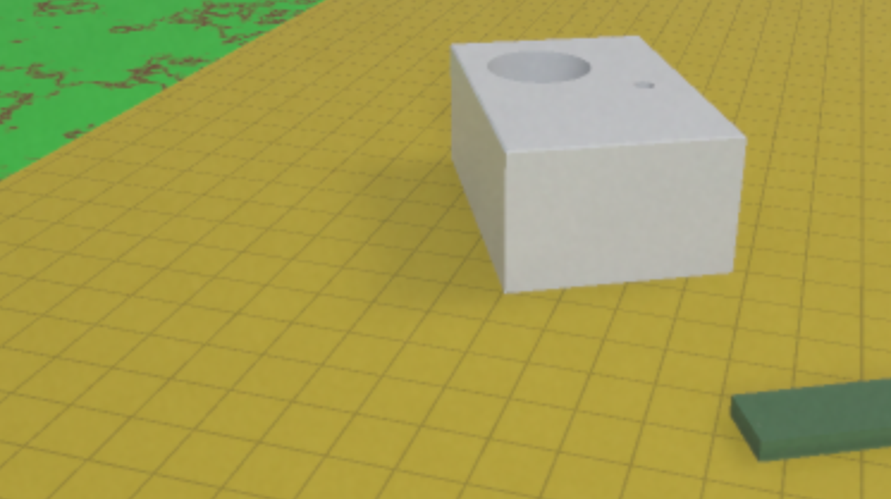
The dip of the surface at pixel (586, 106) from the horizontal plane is 0 deg.
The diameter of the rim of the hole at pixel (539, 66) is 2.6 cm.
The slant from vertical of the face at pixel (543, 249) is 0 deg.
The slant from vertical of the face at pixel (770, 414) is 90 deg.
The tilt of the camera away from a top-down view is 63 deg.
